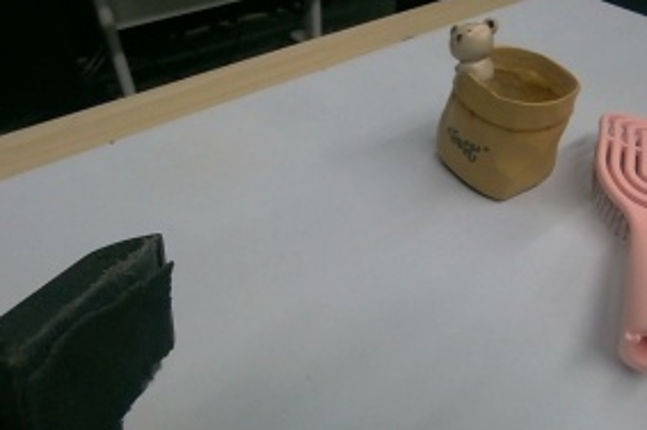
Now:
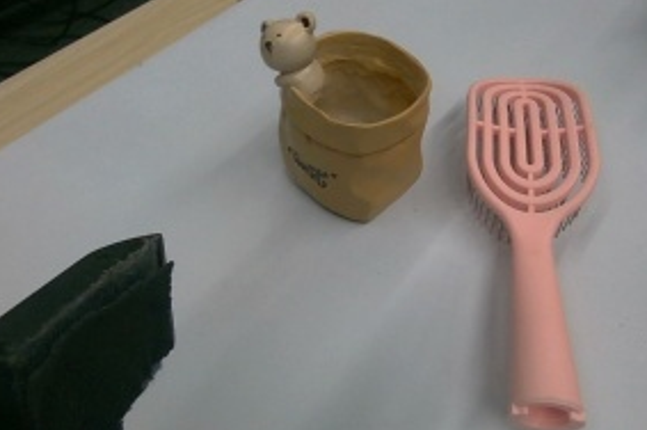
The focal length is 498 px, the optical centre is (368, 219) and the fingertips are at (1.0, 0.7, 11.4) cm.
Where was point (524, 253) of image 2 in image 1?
[642, 237]
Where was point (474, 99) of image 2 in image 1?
[606, 122]
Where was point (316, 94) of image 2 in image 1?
[485, 82]
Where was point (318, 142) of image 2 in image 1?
[481, 117]
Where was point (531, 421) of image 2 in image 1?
[640, 357]
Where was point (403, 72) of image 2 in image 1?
[554, 82]
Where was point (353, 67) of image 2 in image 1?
[510, 78]
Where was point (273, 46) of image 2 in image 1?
[462, 38]
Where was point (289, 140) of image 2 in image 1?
[450, 121]
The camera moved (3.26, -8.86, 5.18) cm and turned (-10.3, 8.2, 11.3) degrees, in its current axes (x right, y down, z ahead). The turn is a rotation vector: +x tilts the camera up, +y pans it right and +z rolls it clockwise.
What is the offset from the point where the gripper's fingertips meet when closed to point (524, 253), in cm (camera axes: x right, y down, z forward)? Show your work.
Same point in image 1: (642, 237)
Lens distortion: small
Without the rotation = (642, 237) rotated by (10.3, -8.2, -11.3) degrees = (549, 104)
Shift in y = 104 − 253 = -149 px
Pixels from centre = 104 − 219 = -115 px
Depth = (focal length × move down − pixels from centre × move ahead) ÷ shift = (498 × (-8.86) − (-115) × 5.18) ÷ (-149) = (-4412.28 − (-595.7)) ÷ (-149) = -3816.58 ÷ (-149) = 25.6 cm
Right of the camera = (x − centre x) × depth ÷ focal length = (524 − 368) × 25.6 ÷ 498 = 8.0 cm
Down from the camera = (y − centre y) × depth ÷ focal length = (253 − 219) × 25.6 ÷ 498 = 1.7 cm
Offset = (right, down, depth) − fingertips = (8.0, 1.7, 25.6) − (1.0, 0.7, 11.4) = (7.0, 1.0, 14.2) cm
If I closed now, would that point be between the fingertips? no
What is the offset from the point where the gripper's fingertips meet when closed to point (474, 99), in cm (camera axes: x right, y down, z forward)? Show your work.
Same point in image 1: (606, 122)
Lens distortion: small
Without the rotation = (606, 122) rotated by (10.3, -8.2, -11.3) degrees = (503, -6)
Shift in y = -6 − 99 = -105 px
Pixels from centre = -6 − 219 = -225 px
Depth = (focal length × move down − pixels from centre × move ahead) ÷ shift = (498 × (-8.86) − (-225) × 5.18) ÷ (-105) = (-4412.28 − (-1165.5)) ÷ (-105) = -3246.78 ÷ (-105) = 30.9 cm
Right of the camera = (x − centre x) × depth ÷ focal length = (474 − 368) × 30.9 ÷ 498 = 6.6 cm
Down from the camera = (y − centre y) × depth ÷ focal length = (99 − 219) × 30.9 ÷ 498 = -7.4 cm
Offset = (right, down, depth) − fingertips = (6.6, -7.4, 30.9) − (1.0, 0.7, 11.4) = (5.6, -8.1, 19.5) cm
If I closed now, would that point be between the fingertips? no
